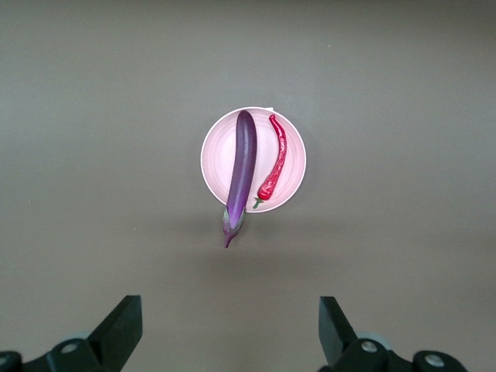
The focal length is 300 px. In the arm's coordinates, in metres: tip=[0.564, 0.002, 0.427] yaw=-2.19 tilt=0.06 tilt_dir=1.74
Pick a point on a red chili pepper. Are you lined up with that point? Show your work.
Red chili pepper: at (266, 190)
Spot straight below the gripper: (254, 192)
Offset right in the image ~ 0.022 m
Offset up in the image ~ 0.006 m
Image right, in the arm's axes = (cos(yaw), sin(yaw)) = (cos(-2.19), sin(-2.19)) = (-0.580, -0.814)
Image up, in the arm's axes = (-sin(yaw), cos(yaw)) = (0.814, -0.580)
Move = offset right * image right + offset up * image up = 0.022 * (-0.580, -0.814) + 0.006 * (0.814, -0.580) = (-0.008, -0.021) m
Goal = tip + move = (0.564, 0.002) + (-0.008, -0.021) = (0.556, -0.019) m
Distance to move = sqrt((-0.008)**2 + (-0.021)**2) = 0.022 m
Lined up (within 0.02 m)? 0.022 >= 0.02, so no
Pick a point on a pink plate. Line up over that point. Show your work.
Pink plate: at (219, 143)
Spot straight below the gripper: (254, 192)
Offset right in the image ~ -0.066 m
Offset up in the image ~ 0.094 m
Image right, in the arm's axes = (cos(yaw), sin(yaw)) = (cos(-2.19), sin(-2.19)) = (-0.580, -0.814)
Image up, in the arm's axes = (-sin(yaw), cos(yaw)) = (0.814, -0.580)
Move = offset right * image right + offset up * image up = -0.066 * (-0.580, -0.814) + 0.094 * (0.814, -0.580) = (0.115, -0.001) m
Goal = tip + move = (0.564, 0.002) + (0.115, -0.001) = (0.679, 0.001) m
Distance to move = sqrt(0.115**2 + (-0.001)**2) = 0.115 m
Already lined up (within 0.02 m)? 0.115 >= 0.02, so no
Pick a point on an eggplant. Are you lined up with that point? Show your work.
Eggplant: at (245, 158)
Spot straight below the gripper: (254, 192)
Offset right in the image ~ -0.015 m
Offset up in the image ~ 0.067 m
Image right, in the arm's axes = (cos(yaw), sin(yaw)) = (cos(-2.19), sin(-2.19)) = (-0.580, -0.814)
Image up, in the arm's axes = (-sin(yaw), cos(yaw)) = (0.814, -0.580)
Move = offset right * image right + offset up * image up = -0.015 * (-0.580, -0.814) + 0.067 * (0.814, -0.580) = (0.063, -0.027) m
Goal = tip + move = (0.564, 0.002) + (0.063, -0.027) = (0.627, -0.025) m
Distance to move = sqrt(0.063**2 + (-0.027)**2) = 0.069 m
Lined up (within 0.02 m)? 0.069 >= 0.02, so no
